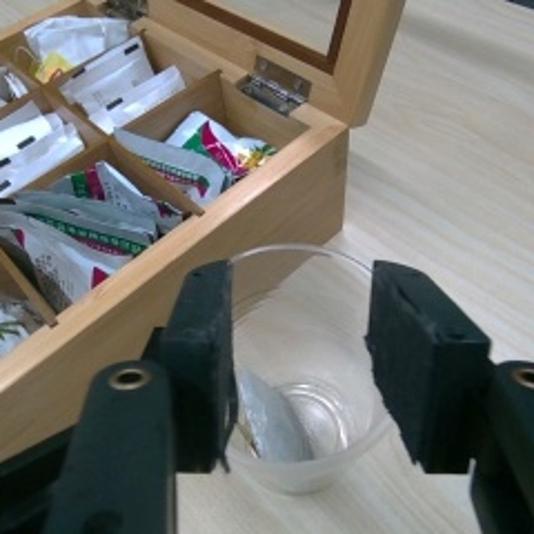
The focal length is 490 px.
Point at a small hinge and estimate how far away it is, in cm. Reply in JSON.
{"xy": [272, 85], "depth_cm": 24.3}
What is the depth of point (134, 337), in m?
0.20
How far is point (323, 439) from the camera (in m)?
0.21
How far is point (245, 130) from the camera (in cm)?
25.8
